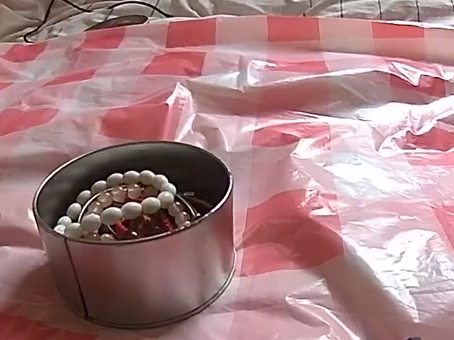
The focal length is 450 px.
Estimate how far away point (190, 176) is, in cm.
24.9
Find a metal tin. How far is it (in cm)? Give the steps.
Position in the image: (150, 281)
Opposite edges: (42, 238), (233, 232)
Size in the image = √((233 - 42)² + (238 - 232)²) = 191 px
True size ≈ 8.7 cm
Distance from the camera = focal length × true size / size in the image = 450 × 8.7 / 191 = 20.5 cm
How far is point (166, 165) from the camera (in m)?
0.25
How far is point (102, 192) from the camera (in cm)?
23.1
